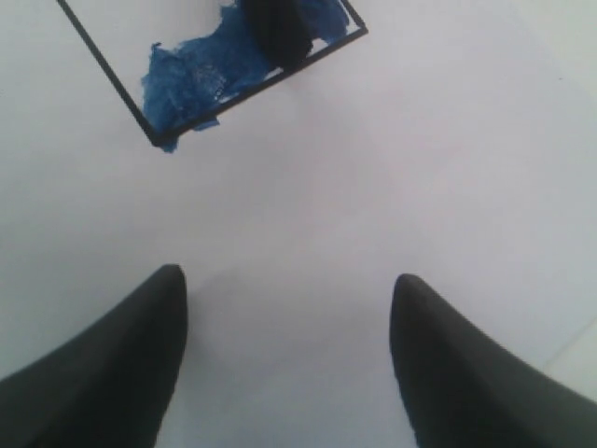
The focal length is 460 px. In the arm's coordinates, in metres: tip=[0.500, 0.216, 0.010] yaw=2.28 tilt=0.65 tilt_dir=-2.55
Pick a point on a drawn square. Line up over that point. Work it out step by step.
Drawn square: at (201, 78)
Spot straight below the gripper: (288, 328)
Error right in the picture ≈ -0.031 m
Error up in the picture ≈ 0.083 m
Picture right, in the arm's axes = (cos(yaw), sin(yaw)) = (cos(2.28), sin(2.28)) = (-0.651, 0.759)
Picture up, in the arm's axes = (-sin(yaw), cos(yaw)) = (-0.759, -0.651)
Move = error right × picture right + error up × picture up = -0.031 × (-0.651, 0.759) + 0.083 × (-0.759, -0.651) = (-0.043, -0.078) m
New position = tip + move = (0.500, 0.216) + (-0.043, -0.078) = (0.457, 0.138) m
Distance to move = √((-0.043)² + (-0.078)²) = 0.089 m
Lined up to begin with (within 0.02 m)? 0.089 ≥ 0.02, so no
